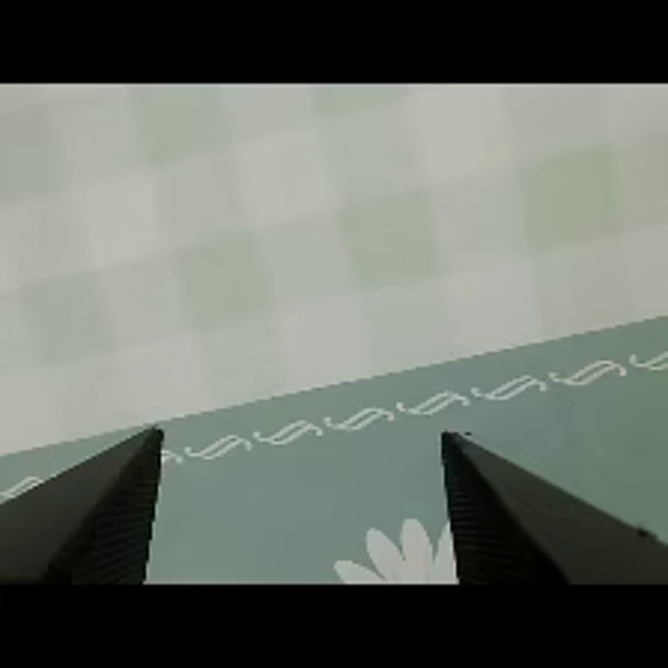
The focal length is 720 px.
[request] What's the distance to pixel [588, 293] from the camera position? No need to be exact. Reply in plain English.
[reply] The depth is 31 centimetres.
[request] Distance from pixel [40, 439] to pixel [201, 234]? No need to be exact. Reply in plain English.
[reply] Around 13 centimetres.
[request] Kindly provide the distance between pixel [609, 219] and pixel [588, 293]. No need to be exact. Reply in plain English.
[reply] roughly 3 centimetres
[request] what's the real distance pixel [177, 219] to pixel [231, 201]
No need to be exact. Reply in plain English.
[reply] Approximately 3 centimetres.
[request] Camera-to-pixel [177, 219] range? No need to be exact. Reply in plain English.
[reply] About 33 centimetres from the camera.
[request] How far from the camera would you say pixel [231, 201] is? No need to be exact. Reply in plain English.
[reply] The depth is 32 centimetres.
